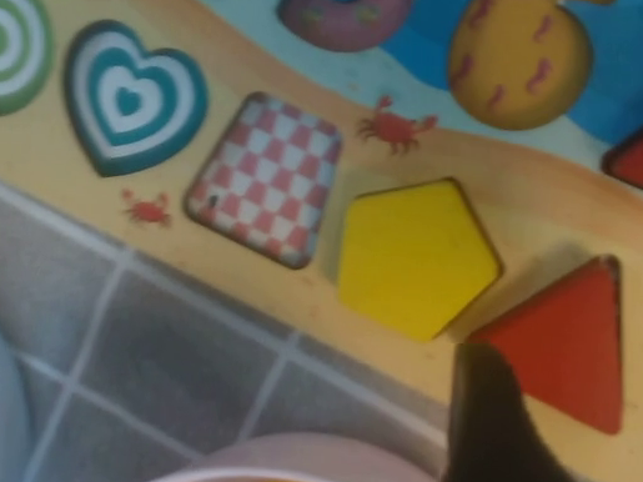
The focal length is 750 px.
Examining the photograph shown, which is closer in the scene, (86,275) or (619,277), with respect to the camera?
(619,277)

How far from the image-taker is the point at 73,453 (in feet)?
0.688

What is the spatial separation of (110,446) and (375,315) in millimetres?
87

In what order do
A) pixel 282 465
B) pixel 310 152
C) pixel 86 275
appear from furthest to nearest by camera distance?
pixel 86 275
pixel 310 152
pixel 282 465

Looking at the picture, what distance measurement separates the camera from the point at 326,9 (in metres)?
0.173

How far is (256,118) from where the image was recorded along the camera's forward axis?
0.181 metres

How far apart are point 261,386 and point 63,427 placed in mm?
61

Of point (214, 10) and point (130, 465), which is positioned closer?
point (214, 10)

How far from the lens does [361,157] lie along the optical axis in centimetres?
17.5

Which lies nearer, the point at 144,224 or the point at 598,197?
the point at 598,197

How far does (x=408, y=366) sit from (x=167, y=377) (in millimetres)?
64

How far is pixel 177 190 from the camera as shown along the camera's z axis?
7.43 inches

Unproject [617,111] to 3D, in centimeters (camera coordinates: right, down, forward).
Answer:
(6.2, -2.7, 16.0)

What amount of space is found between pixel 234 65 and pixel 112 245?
57 mm

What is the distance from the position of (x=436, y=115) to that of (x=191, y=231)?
0.067 m

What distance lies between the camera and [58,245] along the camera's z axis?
20.0 centimetres

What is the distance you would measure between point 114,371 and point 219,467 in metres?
0.057

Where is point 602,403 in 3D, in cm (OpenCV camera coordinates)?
(6.1, 3.5, 16.4)

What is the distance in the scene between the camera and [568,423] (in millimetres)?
171

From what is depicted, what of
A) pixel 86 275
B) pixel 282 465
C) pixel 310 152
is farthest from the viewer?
pixel 86 275

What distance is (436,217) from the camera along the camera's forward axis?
165 millimetres

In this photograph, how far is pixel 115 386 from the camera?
203mm

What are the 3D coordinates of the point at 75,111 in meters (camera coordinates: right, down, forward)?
(-0.062, -0.033, 0.192)
